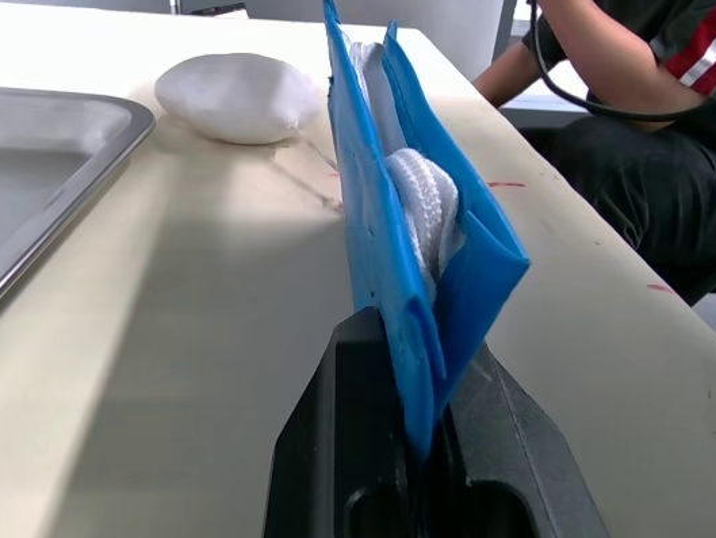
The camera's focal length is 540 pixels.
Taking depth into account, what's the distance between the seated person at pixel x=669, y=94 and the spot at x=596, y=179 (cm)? Approx. 14.8 centimeters.
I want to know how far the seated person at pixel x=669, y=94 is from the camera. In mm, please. Approx. 753 millimeters.
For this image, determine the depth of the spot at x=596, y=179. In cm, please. Approx. 80.8 centimeters.
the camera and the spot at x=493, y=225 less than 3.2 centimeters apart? No.
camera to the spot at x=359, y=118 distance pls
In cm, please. Approx. 10.5 centimeters.
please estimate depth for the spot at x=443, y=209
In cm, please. Approx. 7.4 centimeters.
